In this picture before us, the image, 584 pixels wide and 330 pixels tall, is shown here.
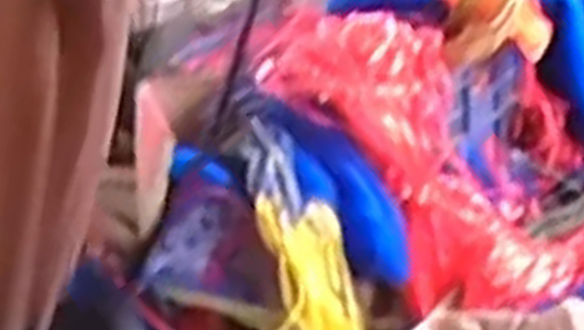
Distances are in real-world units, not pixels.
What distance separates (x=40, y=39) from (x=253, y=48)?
1678 millimetres

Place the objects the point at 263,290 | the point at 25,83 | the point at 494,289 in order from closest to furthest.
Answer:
the point at 25,83 < the point at 263,290 < the point at 494,289

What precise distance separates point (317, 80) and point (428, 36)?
194 mm

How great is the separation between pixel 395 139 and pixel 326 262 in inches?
8.93

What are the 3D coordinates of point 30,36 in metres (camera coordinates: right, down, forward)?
(-0.075, -0.037, 0.336)

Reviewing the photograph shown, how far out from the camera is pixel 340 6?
2.05m

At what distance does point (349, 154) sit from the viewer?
1702 mm

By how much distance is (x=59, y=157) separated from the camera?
13.72 inches

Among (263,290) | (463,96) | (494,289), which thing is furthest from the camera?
(463,96)

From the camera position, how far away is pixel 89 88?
1.157 feet

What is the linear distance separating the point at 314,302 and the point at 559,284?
40.6cm

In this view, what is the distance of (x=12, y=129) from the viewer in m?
0.34

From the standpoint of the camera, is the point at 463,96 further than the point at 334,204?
Yes

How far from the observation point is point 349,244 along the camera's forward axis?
66.08 inches

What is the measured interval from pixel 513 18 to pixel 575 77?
290mm

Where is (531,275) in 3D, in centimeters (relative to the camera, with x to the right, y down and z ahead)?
(35.1, 16.3, 176.2)

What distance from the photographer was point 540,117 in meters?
2.03

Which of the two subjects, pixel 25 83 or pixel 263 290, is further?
pixel 263 290

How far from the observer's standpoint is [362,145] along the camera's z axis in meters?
1.72

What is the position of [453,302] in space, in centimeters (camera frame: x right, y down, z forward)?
(23.3, 20.0, 173.2)

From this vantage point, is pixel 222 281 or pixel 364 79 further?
pixel 364 79

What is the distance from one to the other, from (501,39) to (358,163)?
33.3 centimetres

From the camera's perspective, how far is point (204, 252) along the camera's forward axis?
159.5 centimetres
